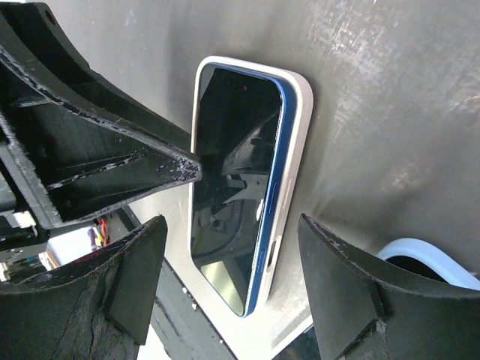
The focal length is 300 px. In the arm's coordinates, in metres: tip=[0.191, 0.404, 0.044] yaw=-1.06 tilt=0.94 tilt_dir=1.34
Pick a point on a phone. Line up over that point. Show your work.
Phone: pixel (252, 108)
Going straight down, the gripper lands at: (251, 214)
Error right in the picture ≈ 0.001 m
Error up in the picture ≈ 0.055 m
Picture right, in the arm's axes = (cos(yaw), sin(yaw)) = (cos(-1.06), sin(-1.06)) = (0.489, -0.872)
Picture up, in the arm's axes = (-sin(yaw), cos(yaw)) = (0.872, 0.489)
Move = error right * picture right + error up * picture up = 0.001 * (0.489, -0.872) + 0.055 * (0.872, 0.489) = (0.048, 0.026) m
Goal = tip + move = (0.191, 0.404) + (0.048, 0.026) = (0.239, 0.430) m
Distance to move = sqrt(0.048^2 + 0.026^2) = 0.055 m
Lined up before the move (within 0.02 m)? 0.055 >= 0.02, so no
